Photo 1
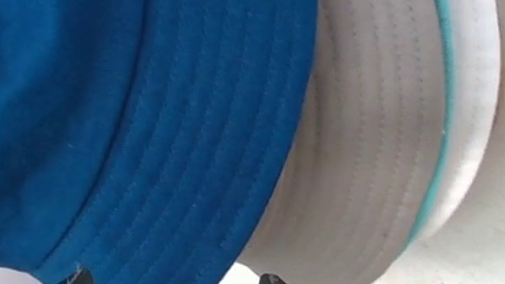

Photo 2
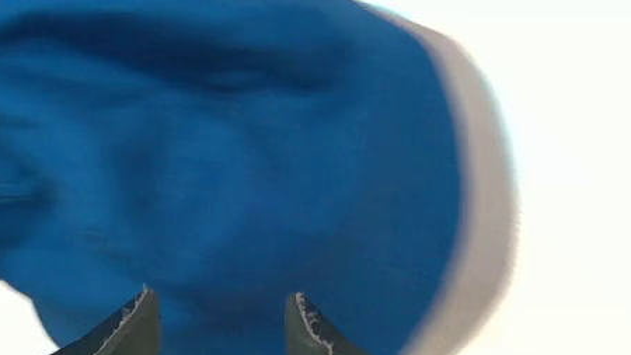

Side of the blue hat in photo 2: left.
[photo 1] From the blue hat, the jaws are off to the right as seen in the photo.
